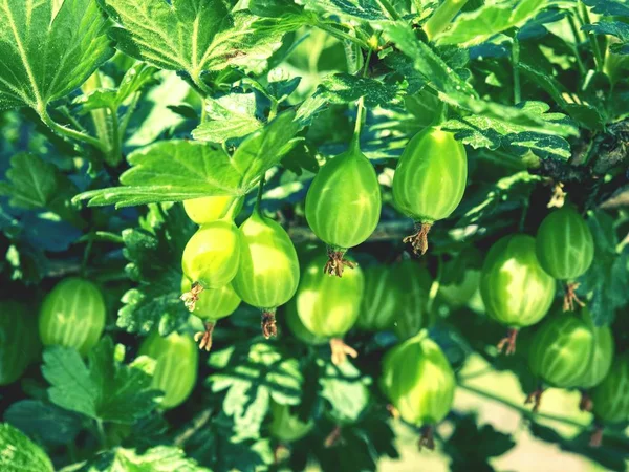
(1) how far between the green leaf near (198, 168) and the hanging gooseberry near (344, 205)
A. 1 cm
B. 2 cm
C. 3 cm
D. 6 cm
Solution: C
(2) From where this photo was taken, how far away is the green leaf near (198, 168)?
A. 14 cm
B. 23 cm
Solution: B
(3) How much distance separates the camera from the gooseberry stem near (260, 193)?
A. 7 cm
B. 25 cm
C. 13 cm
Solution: B
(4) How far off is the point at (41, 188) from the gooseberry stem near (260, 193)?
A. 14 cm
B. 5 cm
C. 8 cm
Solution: C
